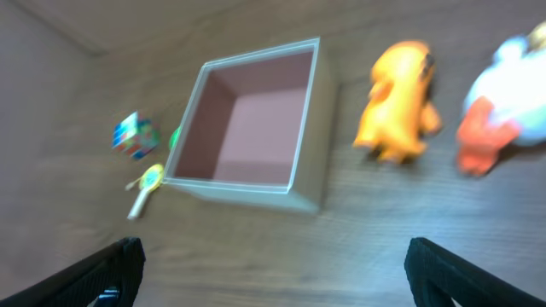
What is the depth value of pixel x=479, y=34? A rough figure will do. roughly 13 inches
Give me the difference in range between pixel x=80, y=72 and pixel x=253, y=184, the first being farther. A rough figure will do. roughly 21 inches
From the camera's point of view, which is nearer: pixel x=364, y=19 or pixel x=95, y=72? pixel x=364, y=19
